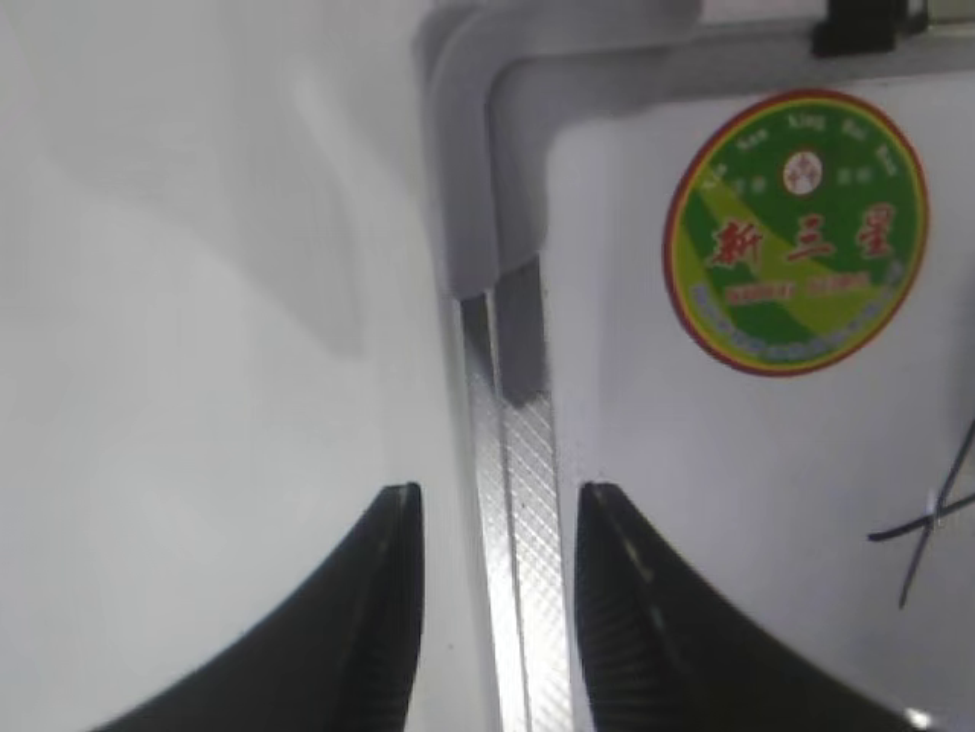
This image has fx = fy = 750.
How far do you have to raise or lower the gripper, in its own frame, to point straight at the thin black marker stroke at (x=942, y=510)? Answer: Move the gripper 2.3 centimeters down.
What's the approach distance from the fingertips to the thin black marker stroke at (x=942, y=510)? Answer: Still 5.0 centimeters.
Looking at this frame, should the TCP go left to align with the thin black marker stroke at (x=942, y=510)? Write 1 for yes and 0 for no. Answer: 0
